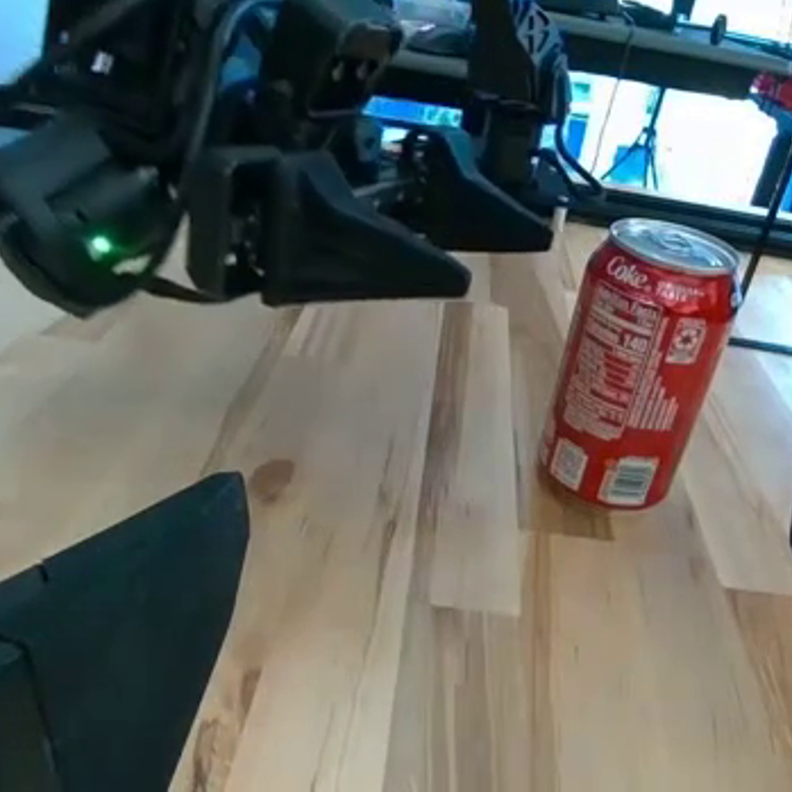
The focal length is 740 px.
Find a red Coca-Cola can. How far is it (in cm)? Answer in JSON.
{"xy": [659, 305], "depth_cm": 28.5}
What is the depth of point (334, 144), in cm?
32.6
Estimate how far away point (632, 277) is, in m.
0.288
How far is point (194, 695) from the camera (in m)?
0.089
